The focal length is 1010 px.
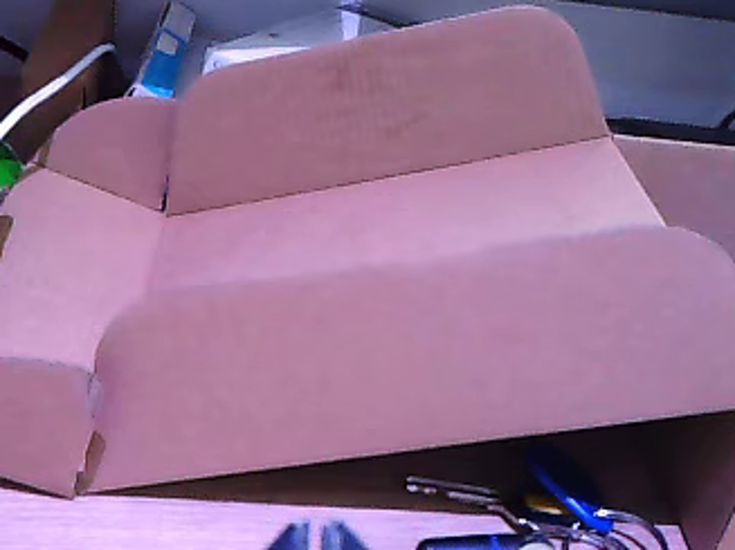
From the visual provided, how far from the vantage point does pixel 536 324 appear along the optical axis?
0.28 m

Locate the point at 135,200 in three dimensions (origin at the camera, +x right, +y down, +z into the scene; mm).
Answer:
(-106, -34, 462)

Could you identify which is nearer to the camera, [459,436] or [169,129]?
[459,436]

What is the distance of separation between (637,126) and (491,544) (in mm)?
401

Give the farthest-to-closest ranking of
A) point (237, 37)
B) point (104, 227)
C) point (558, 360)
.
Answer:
point (237, 37)
point (104, 227)
point (558, 360)

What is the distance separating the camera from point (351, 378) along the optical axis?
28.7 cm

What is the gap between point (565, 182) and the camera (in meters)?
0.42

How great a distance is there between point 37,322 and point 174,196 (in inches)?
5.34

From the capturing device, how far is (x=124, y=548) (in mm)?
290

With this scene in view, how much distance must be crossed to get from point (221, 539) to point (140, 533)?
24 mm

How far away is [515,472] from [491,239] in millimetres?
92

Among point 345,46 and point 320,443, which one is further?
point 345,46

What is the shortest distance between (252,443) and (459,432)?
61mm

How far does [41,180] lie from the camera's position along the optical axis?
456 millimetres

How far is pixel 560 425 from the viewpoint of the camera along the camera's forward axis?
11.59 inches

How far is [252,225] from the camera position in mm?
450

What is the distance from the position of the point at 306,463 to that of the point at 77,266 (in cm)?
14.8

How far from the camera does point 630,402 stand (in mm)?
291

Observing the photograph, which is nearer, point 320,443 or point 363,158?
point 320,443

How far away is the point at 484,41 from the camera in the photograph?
43.5cm

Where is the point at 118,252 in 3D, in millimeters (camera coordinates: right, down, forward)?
(-104, -10, 419)

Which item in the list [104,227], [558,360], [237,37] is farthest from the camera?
[237,37]

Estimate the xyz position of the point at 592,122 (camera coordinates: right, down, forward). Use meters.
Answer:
(0.096, -0.065, 0.452)
